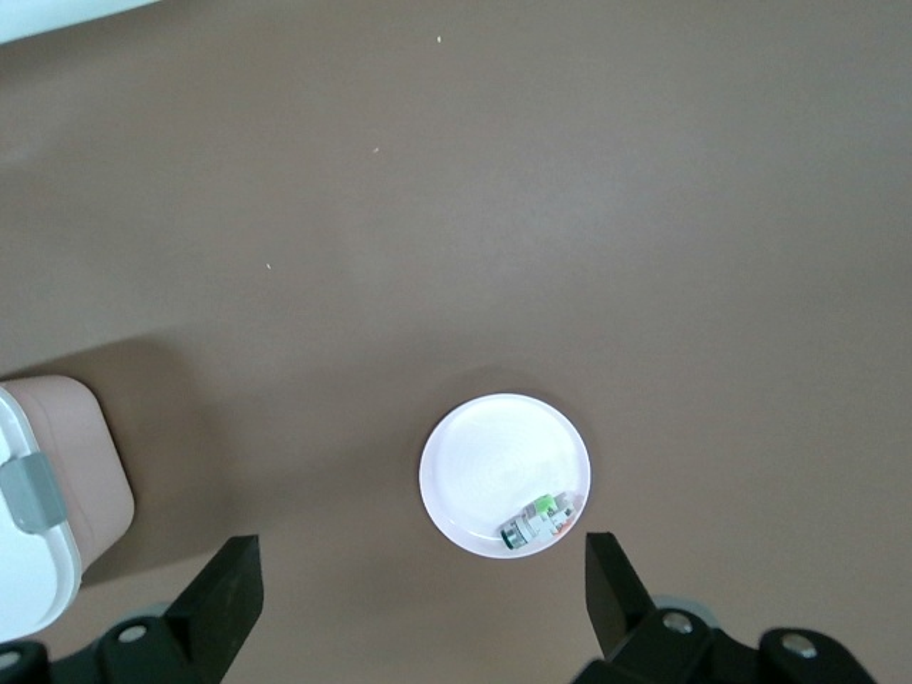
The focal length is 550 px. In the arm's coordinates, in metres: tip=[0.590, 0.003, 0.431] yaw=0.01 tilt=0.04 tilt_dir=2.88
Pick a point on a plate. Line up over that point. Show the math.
Plate: pixel (505, 449)
Where the gripper would land: (460, 356)
Error right in the picture ≈ 0.047 m
Error up in the picture ≈ -0.102 m
Picture right, in the arm's axes = (cos(yaw), sin(yaw)) = (cos(0.01), sin(0.01)) = (1.000, 0.010)
Picture up, in the arm's axes = (-sin(yaw), cos(yaw)) = (-0.010, 1.000)
Move = error right · picture right + error up · picture up = 0.047 · (1.000, 0.010) + (-0.102) · (-0.010, 1.000) = (0.048, -0.102) m
New position = tip + move = (0.590, 0.003) + (0.048, -0.102) = (0.638, -0.099) m
Length of the move = √(0.048² + (-0.102)²) = 0.113 m
Lined up before moving (within 0.02 m)? 0.113 ≥ 0.02, so no
